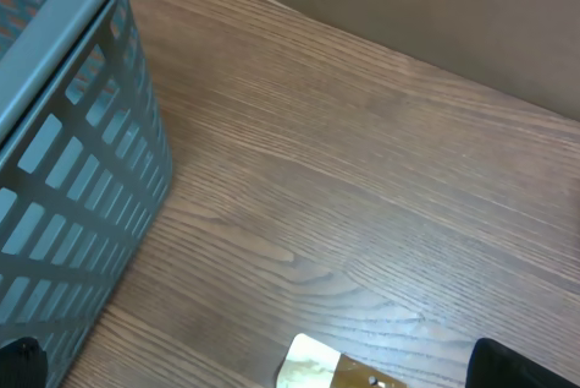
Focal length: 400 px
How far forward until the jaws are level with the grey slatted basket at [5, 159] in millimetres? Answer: Looks like 72 mm.
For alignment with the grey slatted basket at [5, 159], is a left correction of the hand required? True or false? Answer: true
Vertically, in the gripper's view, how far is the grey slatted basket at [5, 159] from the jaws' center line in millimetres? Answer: Nudge it 28 mm up.
